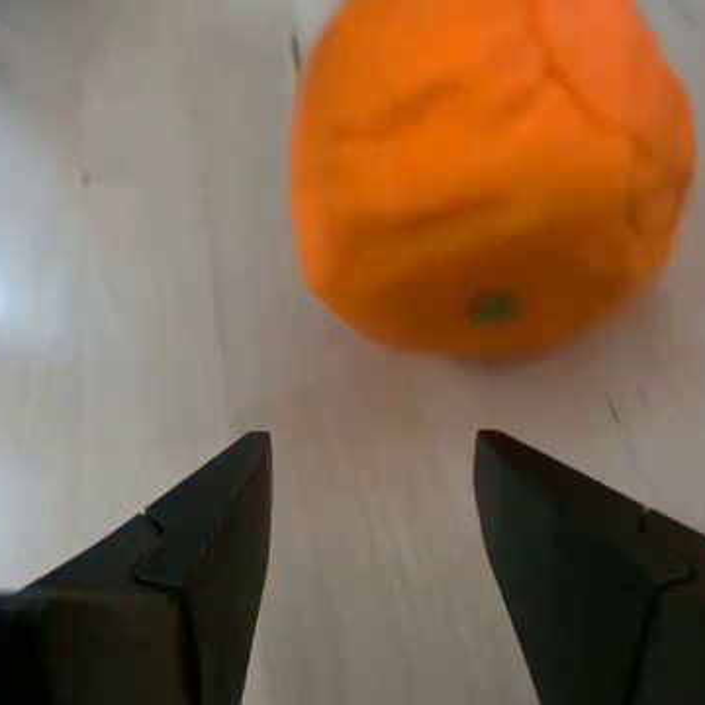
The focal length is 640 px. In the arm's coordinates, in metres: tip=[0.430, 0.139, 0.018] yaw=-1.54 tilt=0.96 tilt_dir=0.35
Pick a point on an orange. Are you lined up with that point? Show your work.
Orange: pixel (492, 175)
Spot straight below the gripper: (430, 502)
Offset right in the image ≈ 0.029 m
Offset up in the image ≈ 0.027 m
Image right, in the arm's axes = (cos(yaw), sin(yaw)) = (cos(-1.54), sin(-1.54)) = (0.031, -1.000)
Image up, in the arm's axes = (-sin(yaw), cos(yaw)) = (1.000, 0.031)
Move = offset right × image right + offset up × image up = 0.029 × (0.031, -1.000) + 0.027 × (1.000, 0.031) = (0.028, -0.028) m
Goal = tip + move = (0.430, 0.139) + (0.028, -0.028) = (0.458, 0.111) m
Length of the move = √(0.028² + (-0.028)²) = 0.040 m
Lined up (within 0.02 m)? 0.040 ≥ 0.02, so no
